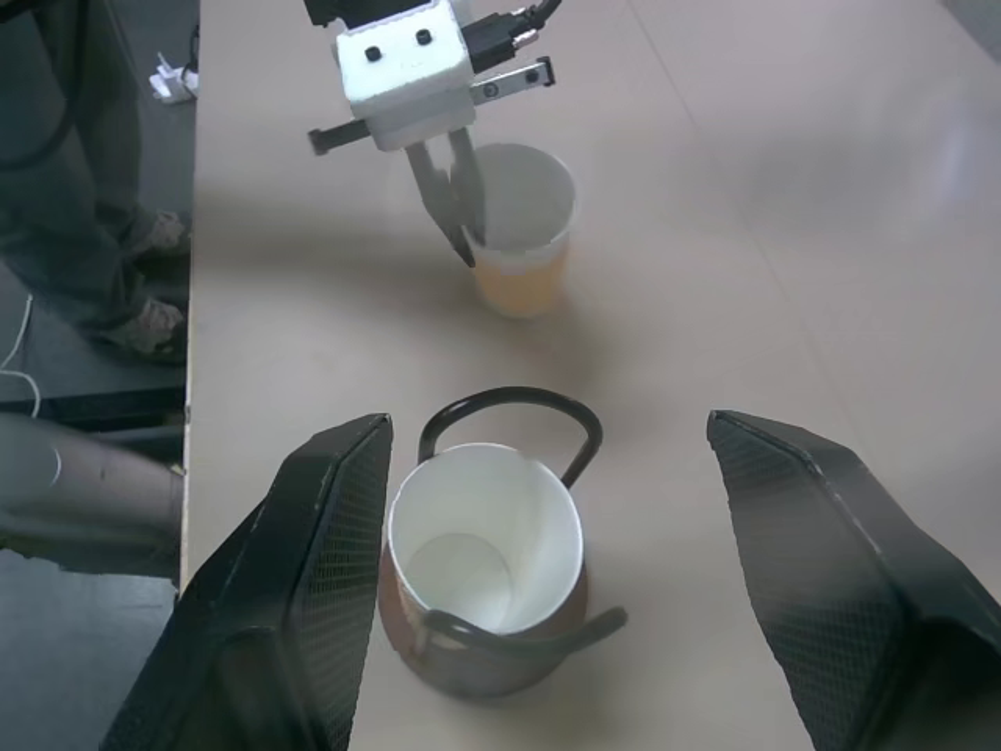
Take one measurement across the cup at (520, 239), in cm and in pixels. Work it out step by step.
Real size ≈ 9.9 cm
Edges: (513, 317), (529, 147)
Size in pixels = √((529 - 513)² + (317 - 147)²) = 171 px
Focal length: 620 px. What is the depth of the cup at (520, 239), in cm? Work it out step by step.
Distance = focal length × real size / size in pixels = 620 × 9.9 / 171 = 35.9 cm
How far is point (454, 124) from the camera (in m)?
0.22
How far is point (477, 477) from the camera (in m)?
0.27
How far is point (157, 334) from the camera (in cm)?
107.7
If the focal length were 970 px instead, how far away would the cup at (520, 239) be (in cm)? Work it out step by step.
Distance = focal length × real size / size in pixels = 970 × 9.9 / 171 = 56.2 cm
